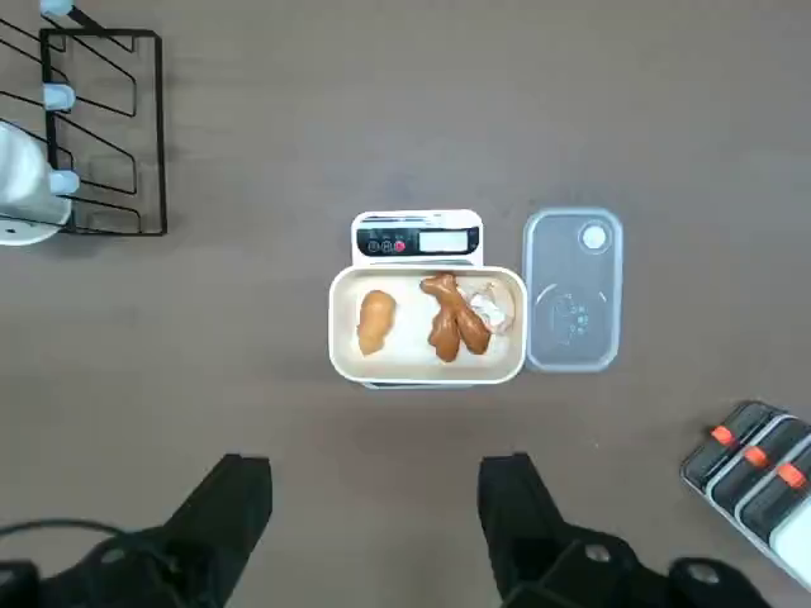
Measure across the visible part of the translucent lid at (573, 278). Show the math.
Physical size ~ 19.3 cm
Endpoints: (573, 208), (573, 371)
Size in the image = 371 - 208 = 163 px
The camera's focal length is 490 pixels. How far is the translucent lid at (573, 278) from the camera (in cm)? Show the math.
Depth = focal length * physical size / size in the image = 490 * 19.3 / 163 = 58.0 cm
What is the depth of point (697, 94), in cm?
55.7
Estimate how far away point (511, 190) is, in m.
0.569
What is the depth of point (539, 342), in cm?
58.6
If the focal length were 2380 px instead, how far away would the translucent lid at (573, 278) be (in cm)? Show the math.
Depth = focal length * physical size / size in the image = 2380 * 19.3 / 163 = 281.8 cm
